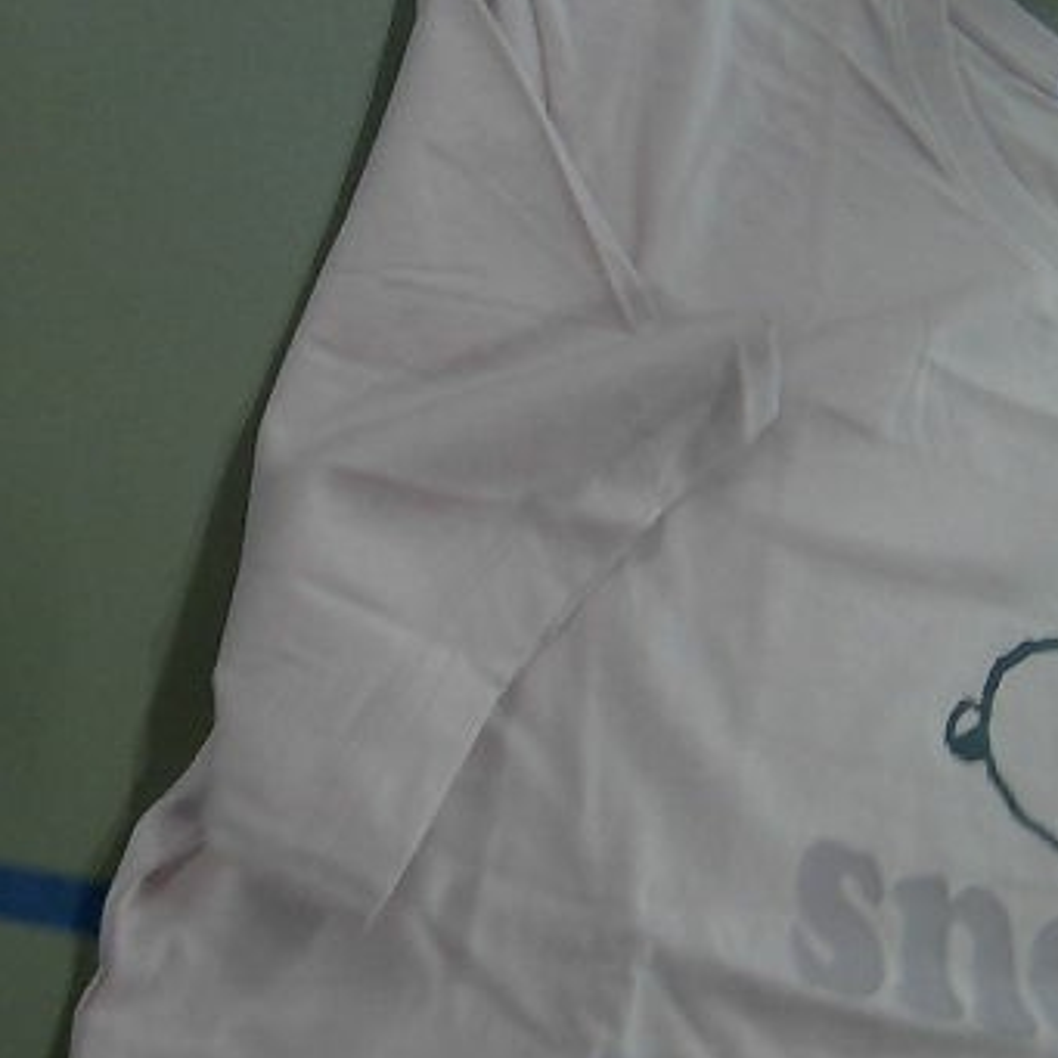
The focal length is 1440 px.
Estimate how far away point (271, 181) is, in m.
0.316
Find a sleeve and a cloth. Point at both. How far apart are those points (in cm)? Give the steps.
Sleeve: pixel (488, 417), depth ≈ 32.1 cm
Cloth: pixel (771, 823), depth ≈ 32.0 cm
Offset across the image ≈ 11.0 cm
Depth offset = 32.1 − 32.0 = 0.1 cm
Straight-line distance = √(offset across the image² + depth offset²) = √(11.0² + 0.1²) = 11.0 cm
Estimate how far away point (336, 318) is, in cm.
31.3
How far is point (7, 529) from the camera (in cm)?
27.5
